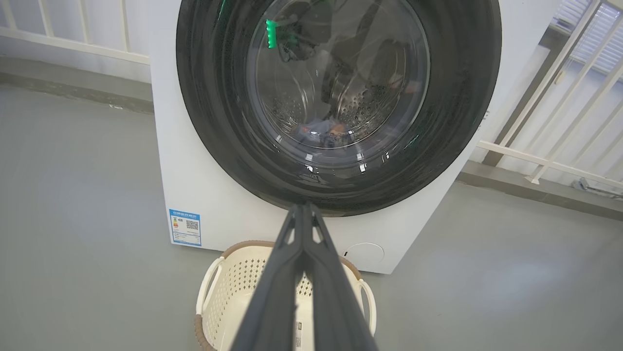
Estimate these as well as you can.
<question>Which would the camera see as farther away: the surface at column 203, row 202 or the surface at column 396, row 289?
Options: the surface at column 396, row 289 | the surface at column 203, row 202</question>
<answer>the surface at column 396, row 289</answer>
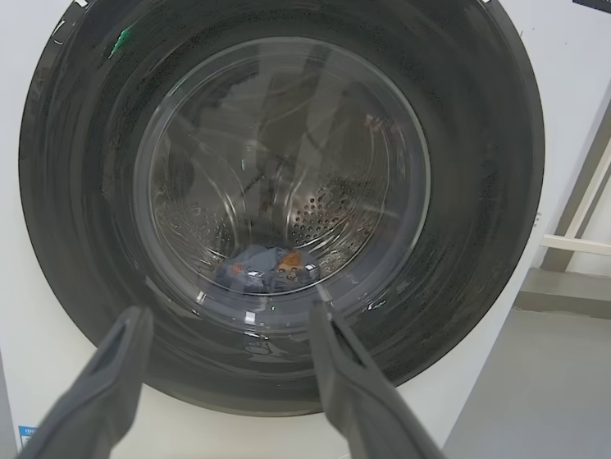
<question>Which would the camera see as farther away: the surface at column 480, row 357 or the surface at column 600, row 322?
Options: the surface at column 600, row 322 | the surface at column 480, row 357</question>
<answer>the surface at column 600, row 322</answer>
